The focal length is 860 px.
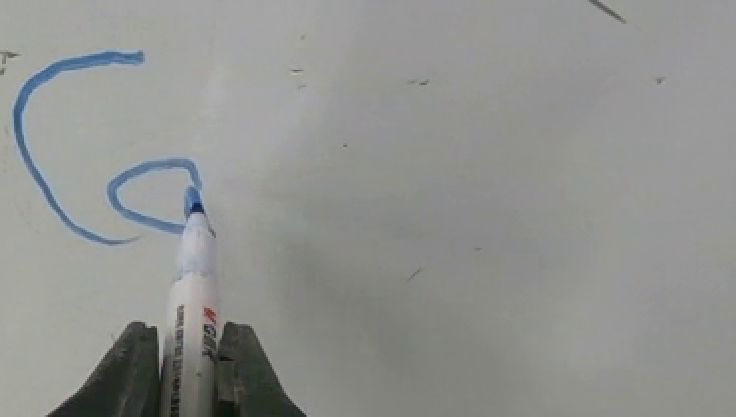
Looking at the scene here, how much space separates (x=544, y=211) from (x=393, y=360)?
0.055 metres

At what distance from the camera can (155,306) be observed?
0.222 meters

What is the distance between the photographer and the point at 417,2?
18.1cm

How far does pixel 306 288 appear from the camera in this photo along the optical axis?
214 millimetres

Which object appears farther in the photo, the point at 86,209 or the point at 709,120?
the point at 86,209

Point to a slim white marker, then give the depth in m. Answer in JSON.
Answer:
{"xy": [191, 282], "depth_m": 0.155}

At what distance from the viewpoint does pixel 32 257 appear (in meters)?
0.220

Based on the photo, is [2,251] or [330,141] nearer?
[330,141]

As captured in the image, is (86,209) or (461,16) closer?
(461,16)

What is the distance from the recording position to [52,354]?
0.769 ft

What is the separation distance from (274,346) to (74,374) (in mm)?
63

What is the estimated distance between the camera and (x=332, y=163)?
7.81 inches

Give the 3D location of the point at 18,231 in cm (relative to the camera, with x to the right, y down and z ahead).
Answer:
(-9.3, 0.6, 21.7)

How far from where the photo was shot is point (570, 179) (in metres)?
0.194

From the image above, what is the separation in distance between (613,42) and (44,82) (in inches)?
4.99

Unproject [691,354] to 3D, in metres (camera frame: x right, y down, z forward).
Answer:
(0.073, 0.034, 0.210)

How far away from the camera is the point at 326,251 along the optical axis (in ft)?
0.684
